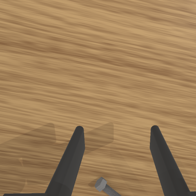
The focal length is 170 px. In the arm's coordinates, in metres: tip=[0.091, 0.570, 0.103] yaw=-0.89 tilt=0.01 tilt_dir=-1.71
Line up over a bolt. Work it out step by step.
Bolt: at (105, 187)
Where the gripper would land: (117, 116)
Gap right in the picture: about -0.013 m
Gap up in the picture: about -0.081 m
Picture right, in the arm's axes = (cos(yaw), sin(yaw)) = (cos(-0.89), sin(-0.89)) = (0.629, -0.777)
Picture up, in the arm's axes = (-sin(yaw), cos(yaw)) = (0.777, 0.629)
Move = gap right * picture right + gap up * picture up = -0.013 * (0.629, -0.777) + (-0.081) * (0.777, 0.629) = (-0.071, -0.041) m
Goal = tip + move = (0.091, 0.570) + (-0.071, -0.041) = (0.020, 0.529) m
Length of the move = sqrt((-0.071)^2 + (-0.041)^2) = 0.082 m
Lined up before the move (within 0.02 m)? 0.082 >= 0.02, so no
